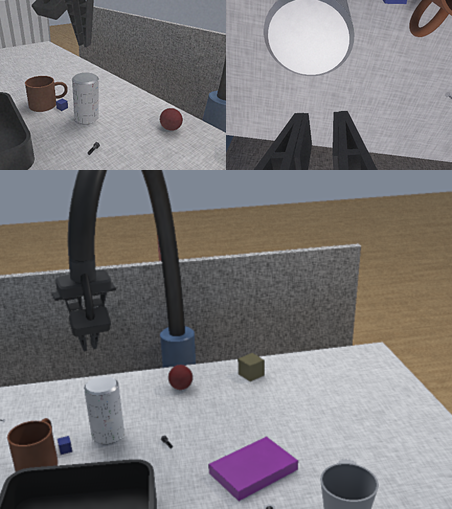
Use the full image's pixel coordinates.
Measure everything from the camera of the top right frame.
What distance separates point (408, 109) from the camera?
14.53 inches

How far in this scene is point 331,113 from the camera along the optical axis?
36.9cm

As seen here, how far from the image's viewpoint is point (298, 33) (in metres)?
0.17

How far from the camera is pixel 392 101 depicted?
359mm

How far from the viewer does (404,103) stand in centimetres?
36.2

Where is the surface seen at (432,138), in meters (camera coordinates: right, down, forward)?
(0.162, 0.093, 0.409)

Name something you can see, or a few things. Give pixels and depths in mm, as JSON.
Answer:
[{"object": "can", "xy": [310, 24], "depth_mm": 162}, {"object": "bolt", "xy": [448, 95], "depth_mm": 347}]

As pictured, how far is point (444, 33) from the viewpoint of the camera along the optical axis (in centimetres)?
30.0

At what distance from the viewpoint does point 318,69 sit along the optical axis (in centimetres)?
18.2

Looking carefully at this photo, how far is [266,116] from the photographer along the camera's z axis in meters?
0.37

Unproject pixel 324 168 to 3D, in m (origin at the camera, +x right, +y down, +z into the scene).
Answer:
(-0.038, 0.220, 0.619)
